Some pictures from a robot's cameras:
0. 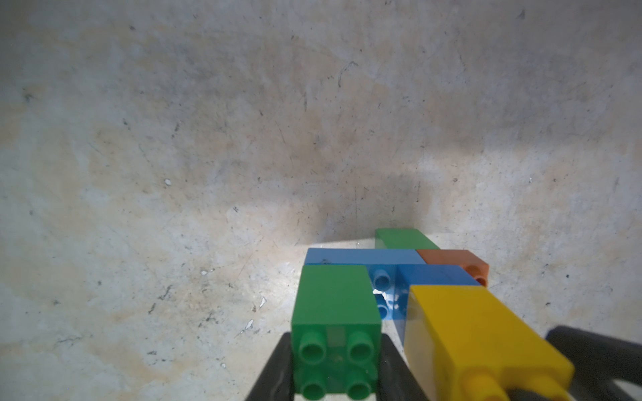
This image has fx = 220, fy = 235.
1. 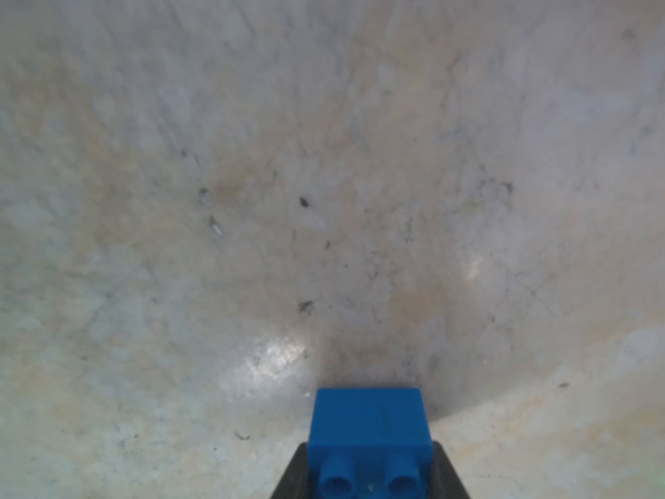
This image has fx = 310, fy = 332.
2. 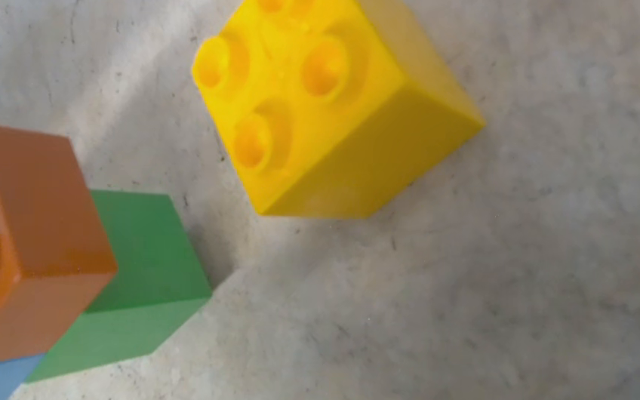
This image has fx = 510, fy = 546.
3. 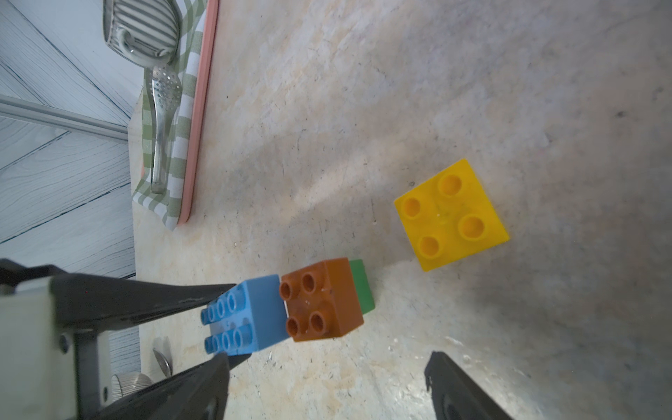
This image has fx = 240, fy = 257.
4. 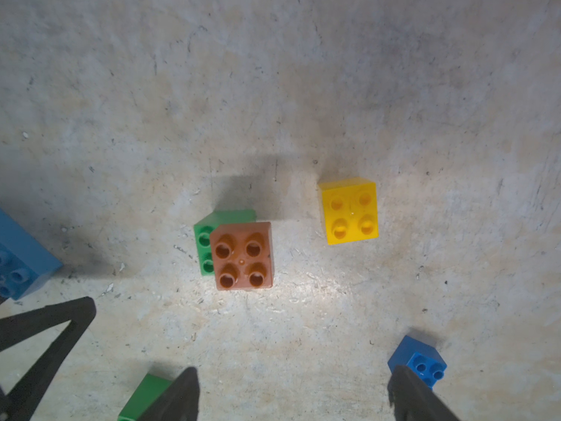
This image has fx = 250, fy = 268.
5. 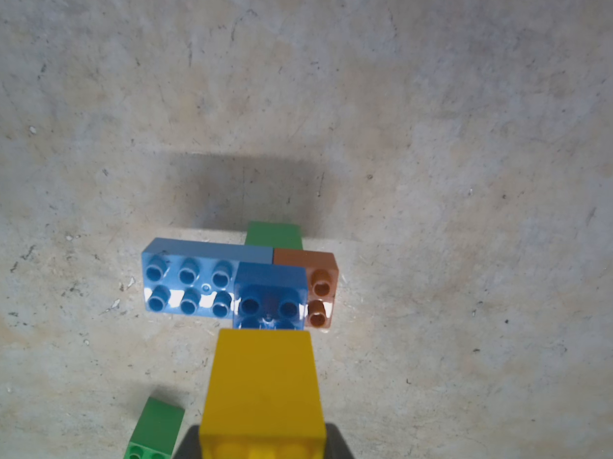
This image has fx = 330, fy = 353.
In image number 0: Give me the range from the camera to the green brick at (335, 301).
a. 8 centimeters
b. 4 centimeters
a
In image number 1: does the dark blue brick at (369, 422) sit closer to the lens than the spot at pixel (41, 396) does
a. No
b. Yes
b
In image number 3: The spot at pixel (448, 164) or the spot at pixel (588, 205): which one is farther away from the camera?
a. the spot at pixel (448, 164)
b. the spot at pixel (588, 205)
a
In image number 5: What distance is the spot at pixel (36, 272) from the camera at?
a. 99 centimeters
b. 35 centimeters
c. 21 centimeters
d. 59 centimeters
c
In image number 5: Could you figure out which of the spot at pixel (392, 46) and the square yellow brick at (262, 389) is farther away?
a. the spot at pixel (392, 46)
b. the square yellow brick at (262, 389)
a
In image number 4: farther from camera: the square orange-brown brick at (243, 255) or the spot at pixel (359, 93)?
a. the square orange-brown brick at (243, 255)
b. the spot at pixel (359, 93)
b
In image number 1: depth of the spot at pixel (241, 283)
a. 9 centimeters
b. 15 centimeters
a
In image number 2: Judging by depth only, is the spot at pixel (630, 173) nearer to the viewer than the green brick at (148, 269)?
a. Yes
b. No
a
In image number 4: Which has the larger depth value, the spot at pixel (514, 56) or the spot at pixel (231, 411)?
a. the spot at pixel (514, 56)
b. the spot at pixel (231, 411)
b
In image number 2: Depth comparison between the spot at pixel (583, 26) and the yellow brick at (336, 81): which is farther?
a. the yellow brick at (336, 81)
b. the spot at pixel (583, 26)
b
